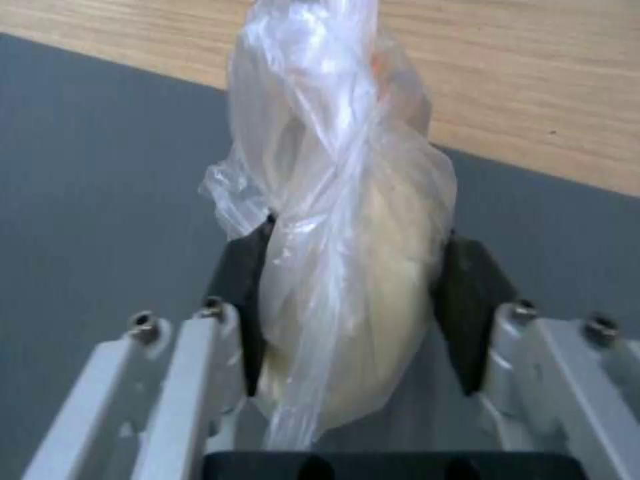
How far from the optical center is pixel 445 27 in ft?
0.76

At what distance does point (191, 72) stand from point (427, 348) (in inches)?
7.24

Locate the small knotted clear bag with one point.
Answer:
(347, 267)

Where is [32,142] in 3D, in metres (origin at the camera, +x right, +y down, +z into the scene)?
(-0.160, -0.040, 0.177)

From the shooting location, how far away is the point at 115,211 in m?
0.16

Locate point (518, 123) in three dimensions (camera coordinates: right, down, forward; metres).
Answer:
(0.117, -0.052, 0.193)

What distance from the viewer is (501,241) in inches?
6.27

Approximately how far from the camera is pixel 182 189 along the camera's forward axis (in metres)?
0.17

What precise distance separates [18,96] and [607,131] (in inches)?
13.81

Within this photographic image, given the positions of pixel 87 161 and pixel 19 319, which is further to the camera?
pixel 87 161

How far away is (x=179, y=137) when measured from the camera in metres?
0.18

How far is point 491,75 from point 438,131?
5.7 centimetres

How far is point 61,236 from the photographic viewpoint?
155 mm

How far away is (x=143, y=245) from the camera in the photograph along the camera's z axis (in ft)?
0.51

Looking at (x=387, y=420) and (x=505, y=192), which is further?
(x=505, y=192)

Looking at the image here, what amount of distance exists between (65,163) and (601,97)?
31.9 cm

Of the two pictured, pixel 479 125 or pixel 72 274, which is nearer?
pixel 72 274

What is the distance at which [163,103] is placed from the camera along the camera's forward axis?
0.19 metres
